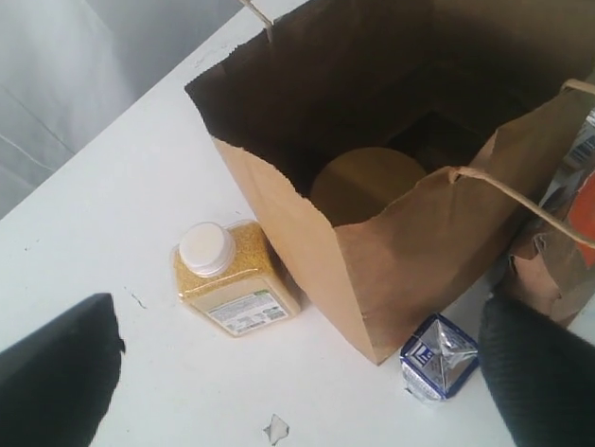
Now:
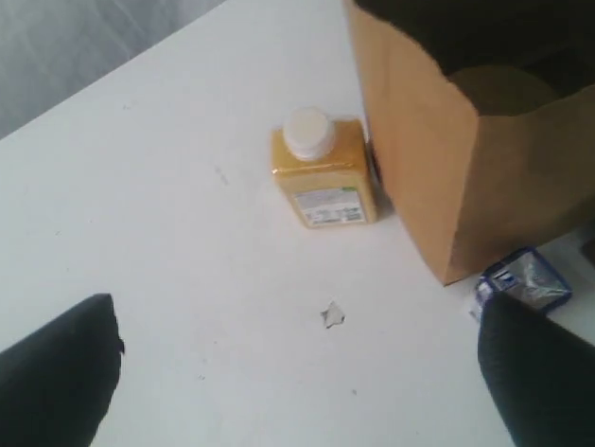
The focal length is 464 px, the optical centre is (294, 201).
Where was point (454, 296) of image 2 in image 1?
[389, 374]
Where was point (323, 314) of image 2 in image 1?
[266, 431]
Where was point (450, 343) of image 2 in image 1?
[396, 425]
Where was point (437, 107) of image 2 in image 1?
[303, 218]
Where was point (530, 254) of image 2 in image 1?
[437, 321]
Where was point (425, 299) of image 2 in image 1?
[362, 384]
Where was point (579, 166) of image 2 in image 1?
[447, 240]
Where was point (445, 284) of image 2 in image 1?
[377, 364]
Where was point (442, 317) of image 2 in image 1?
[382, 399]
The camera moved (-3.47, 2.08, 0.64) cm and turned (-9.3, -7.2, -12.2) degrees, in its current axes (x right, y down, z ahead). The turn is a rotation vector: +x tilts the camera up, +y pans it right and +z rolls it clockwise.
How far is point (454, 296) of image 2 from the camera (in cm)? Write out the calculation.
Match in image 1: (389, 374)
Lens distortion: small
With the camera's turn undone = (389, 374) rotated by (9.3, 7.2, 12.2) degrees = (414, 318)
Shift in x = 414 - 454 = -40 px
Pixels from centre = 414 - 294 = 120 px
Depth = (focal length * move right - pixels from centre * move ahead) / shift = (464 * (-3.47) - 120 * 0.64) / (-40) = (-1610.08 - 76.8) / (-40) = -1686.88 / (-40) = 42.2 cm
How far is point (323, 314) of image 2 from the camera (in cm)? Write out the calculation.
Match in image 1: (266, 431)
Lens distortion: small
With the camera's turn undone = (266, 431) rotated by (9.3, 7.2, 12.2) degrees = (287, 339)
Shift in x = 287 - 323 = -36 px
Pixels from centre = 287 - 294 = -7 px
Depth = (focal length * move right - pixels from centre * move ahead) / shift = (464 * (-3.47) - (-7) * 0.64) / (-36) = (-1610.08 - (-4.48)) / (-36) = -1605.6 / (-36) = 44.6 cm
